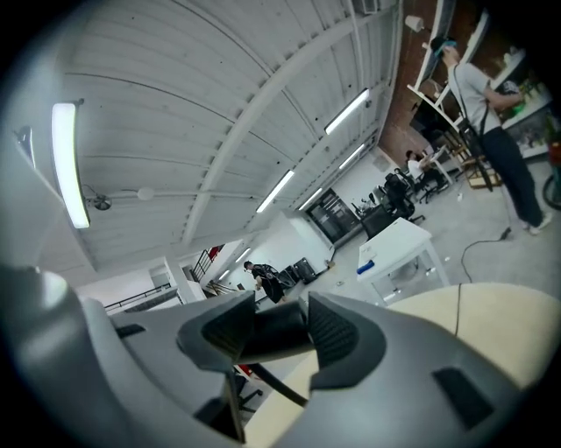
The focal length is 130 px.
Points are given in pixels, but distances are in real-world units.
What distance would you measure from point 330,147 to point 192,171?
3469 mm

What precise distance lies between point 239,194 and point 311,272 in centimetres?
344.2

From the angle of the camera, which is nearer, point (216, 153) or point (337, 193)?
point (216, 153)

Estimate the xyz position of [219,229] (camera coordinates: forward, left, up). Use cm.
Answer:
(331.4, 168.8, -5.0)

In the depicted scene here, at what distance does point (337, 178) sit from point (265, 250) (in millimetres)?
3902

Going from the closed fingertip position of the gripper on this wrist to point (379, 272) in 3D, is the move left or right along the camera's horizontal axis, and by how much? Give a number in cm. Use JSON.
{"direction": "right", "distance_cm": 69.1}

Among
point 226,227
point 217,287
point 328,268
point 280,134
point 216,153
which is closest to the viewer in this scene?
point 216,153

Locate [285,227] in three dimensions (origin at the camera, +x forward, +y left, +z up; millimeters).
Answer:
(4476, -96, -6)

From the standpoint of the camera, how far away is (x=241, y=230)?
413.7 centimetres

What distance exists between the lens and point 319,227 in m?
5.092

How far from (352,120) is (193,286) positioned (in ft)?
22.784

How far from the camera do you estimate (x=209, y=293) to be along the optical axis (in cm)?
516.4

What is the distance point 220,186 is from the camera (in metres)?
2.157

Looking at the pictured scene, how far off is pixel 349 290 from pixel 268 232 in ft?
10.673

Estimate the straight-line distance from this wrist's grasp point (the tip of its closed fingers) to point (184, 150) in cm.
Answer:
191.1

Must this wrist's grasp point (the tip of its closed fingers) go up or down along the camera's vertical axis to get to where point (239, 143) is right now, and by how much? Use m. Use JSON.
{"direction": "up", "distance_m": 1.163}

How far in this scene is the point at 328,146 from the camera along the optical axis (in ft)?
10.383

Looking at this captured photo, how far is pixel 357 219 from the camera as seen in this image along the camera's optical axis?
4533 millimetres

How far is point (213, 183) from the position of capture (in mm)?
1771

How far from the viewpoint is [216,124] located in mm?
1240

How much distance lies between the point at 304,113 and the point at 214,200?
2.294 metres

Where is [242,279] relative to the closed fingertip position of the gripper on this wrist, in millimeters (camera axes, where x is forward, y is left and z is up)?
(4600, 1528, -1931)

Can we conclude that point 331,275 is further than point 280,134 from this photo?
Yes

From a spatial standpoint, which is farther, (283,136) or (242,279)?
(242,279)

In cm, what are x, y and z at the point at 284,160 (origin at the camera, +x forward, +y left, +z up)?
(269.1, -4.2, 148.3)

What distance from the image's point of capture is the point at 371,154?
13.264 ft

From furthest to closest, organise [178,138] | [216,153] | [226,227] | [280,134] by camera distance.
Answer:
[226,227], [280,134], [216,153], [178,138]
